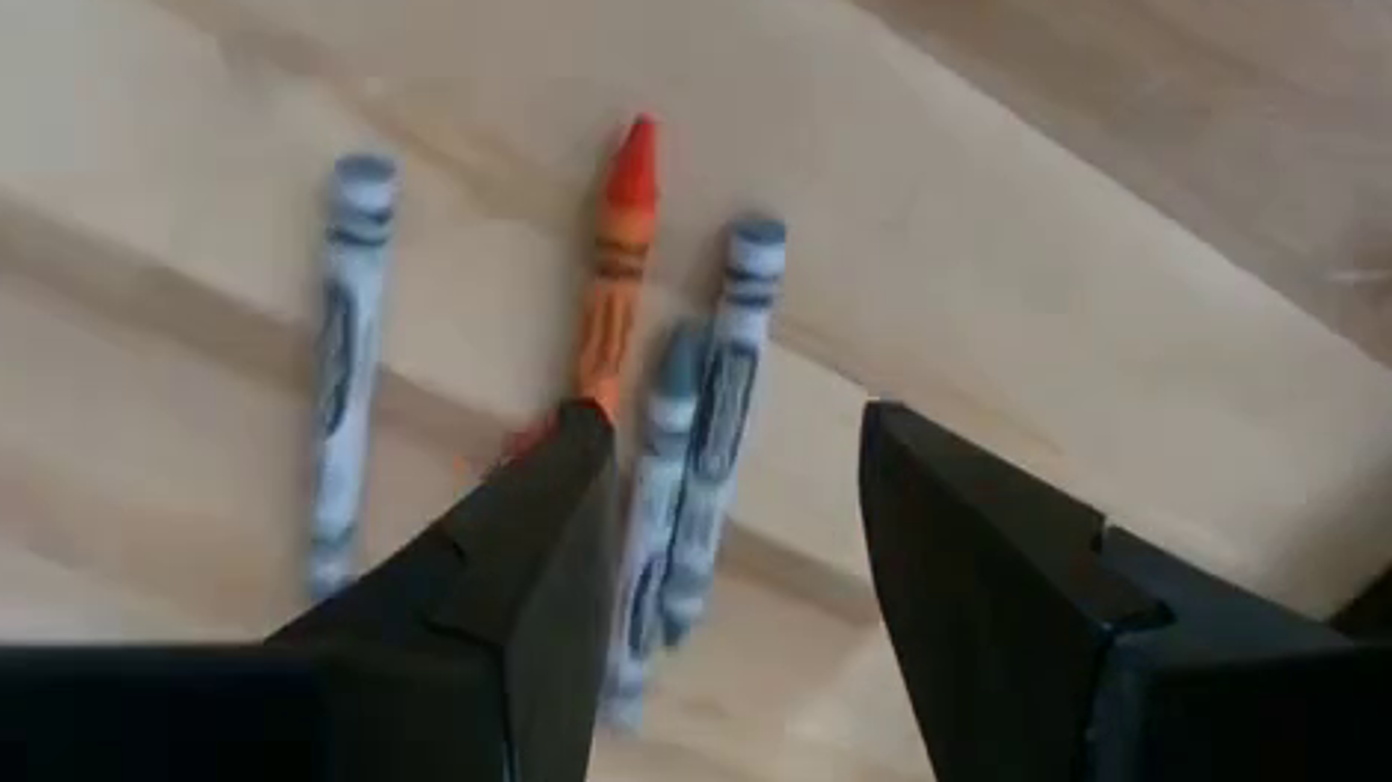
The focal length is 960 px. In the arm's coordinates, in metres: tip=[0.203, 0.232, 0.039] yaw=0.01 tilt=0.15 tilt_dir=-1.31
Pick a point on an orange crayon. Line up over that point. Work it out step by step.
Orange crayon: at (617, 265)
Going straight down, the gripper lands at: (718, 241)
Offset right in the picture ≈ -0.016 m
Offset up in the picture ≈ -0.002 m
Picture right, in the arm's axes = (cos(yaw), sin(yaw)) = (cos(0.01), sin(0.01)) = (1.000, 0.010)
Picture up, in the arm's axes = (-sin(yaw), cos(yaw)) = (-0.010, 1.000)
Move = offset right × picture right + offset up × picture up = -0.016 × (1.000, 0.010) + (-0.002) × (-0.010, 1.000) = (-0.016, -0.002) m
New position = tip + move = (0.203, 0.232) + (-0.016, -0.002) = (0.187, 0.230) m
Length of the move = √((-0.016)² + (-0.002)²) = 0.016 m
Already lined up (within 0.02 m)? 0.016 < 0.02, so yes
